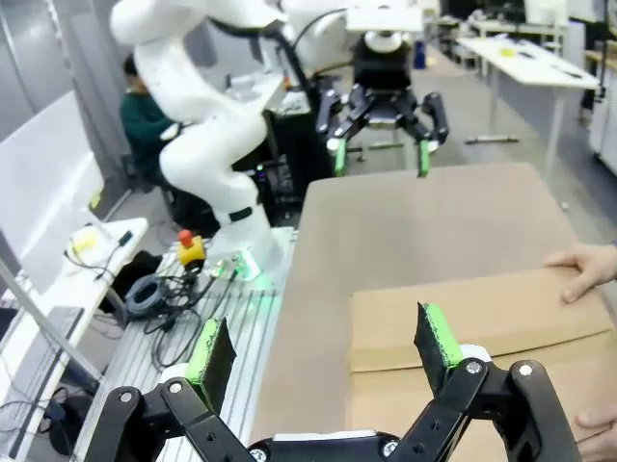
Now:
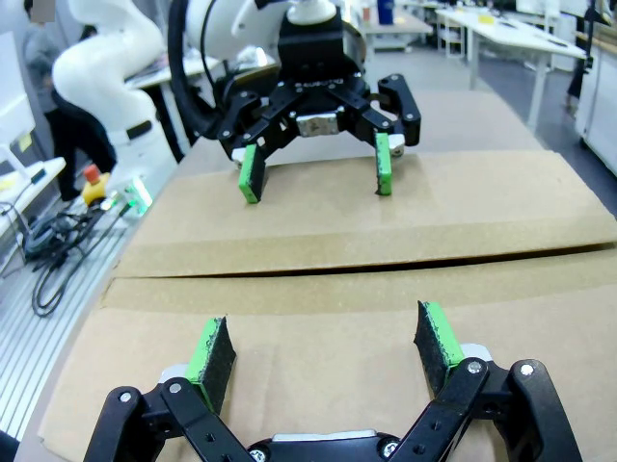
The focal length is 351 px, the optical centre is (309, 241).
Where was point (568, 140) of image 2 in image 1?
[582, 153]
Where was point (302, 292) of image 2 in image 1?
hidden
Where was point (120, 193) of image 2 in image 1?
[227, 261]
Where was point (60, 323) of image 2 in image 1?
hidden
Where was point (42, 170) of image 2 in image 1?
[129, 232]
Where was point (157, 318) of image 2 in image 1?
[402, 400]
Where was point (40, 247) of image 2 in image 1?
[147, 309]
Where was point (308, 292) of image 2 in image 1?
hidden
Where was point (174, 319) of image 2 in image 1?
[413, 399]
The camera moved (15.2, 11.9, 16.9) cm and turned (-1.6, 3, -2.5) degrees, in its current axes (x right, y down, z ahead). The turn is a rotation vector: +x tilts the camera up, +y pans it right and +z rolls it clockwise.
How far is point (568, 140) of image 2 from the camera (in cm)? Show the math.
Same point in image 1: (582, 153)
Lens distortion: too large to triangulate
Estimated depth: about 219.3 cm
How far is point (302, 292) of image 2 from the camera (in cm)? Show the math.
Same point in image 1: hidden, so can't triangulate
Estimated depth: about 17.1 cm
